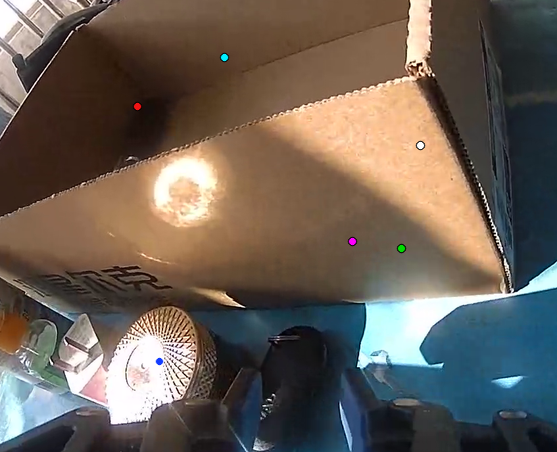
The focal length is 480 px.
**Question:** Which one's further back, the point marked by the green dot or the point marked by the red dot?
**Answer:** point marked by the red dot

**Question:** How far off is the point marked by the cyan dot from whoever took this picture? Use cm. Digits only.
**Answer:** 39.3

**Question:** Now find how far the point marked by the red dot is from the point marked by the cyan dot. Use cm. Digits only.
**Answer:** 9.9

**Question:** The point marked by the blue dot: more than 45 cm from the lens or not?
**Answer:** no

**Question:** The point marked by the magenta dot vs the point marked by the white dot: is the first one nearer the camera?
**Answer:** no

